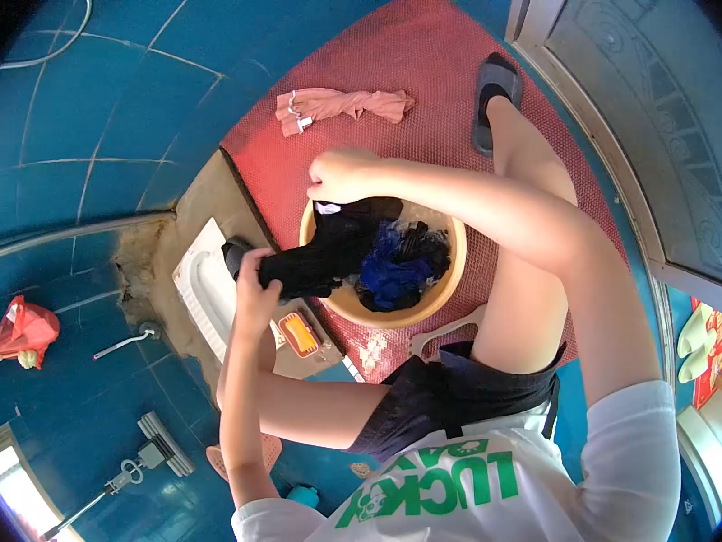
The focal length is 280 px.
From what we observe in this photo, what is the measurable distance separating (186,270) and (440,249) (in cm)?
91.8

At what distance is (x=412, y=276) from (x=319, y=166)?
0.388 m

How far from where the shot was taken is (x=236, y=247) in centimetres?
74.9

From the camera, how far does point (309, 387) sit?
45.3cm

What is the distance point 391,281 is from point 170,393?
108.2cm

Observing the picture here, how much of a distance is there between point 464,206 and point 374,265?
1.368 feet

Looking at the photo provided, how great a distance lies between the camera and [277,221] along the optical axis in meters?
0.800

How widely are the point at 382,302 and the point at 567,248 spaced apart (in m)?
0.493

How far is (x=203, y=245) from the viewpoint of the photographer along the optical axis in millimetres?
892

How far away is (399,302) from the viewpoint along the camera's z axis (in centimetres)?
63.9

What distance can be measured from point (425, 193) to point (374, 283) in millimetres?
414

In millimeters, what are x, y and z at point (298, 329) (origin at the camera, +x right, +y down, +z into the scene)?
(-182, 169, 785)

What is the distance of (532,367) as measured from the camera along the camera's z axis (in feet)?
1.029

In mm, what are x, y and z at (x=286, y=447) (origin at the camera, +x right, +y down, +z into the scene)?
(-325, 752, 987)

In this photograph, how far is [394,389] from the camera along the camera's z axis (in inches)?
17.82

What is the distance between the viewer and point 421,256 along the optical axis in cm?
61.5

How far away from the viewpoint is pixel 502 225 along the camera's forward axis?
0.216m

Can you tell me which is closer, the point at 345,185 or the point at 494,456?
the point at 494,456

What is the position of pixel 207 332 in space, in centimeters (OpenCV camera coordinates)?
(-59.4, 23.1, 93.6)
